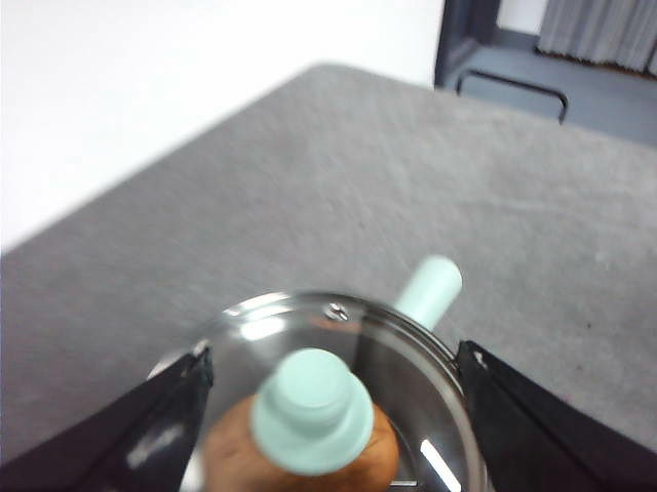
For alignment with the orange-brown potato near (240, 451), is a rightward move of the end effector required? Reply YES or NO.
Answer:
NO
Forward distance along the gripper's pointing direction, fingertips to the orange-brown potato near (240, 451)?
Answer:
roughly 0.059 m
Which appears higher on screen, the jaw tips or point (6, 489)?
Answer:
the jaw tips
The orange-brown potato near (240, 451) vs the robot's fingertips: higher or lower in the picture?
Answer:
lower
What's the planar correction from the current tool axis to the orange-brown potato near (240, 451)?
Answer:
left: 0.044 m / down: 0.088 m
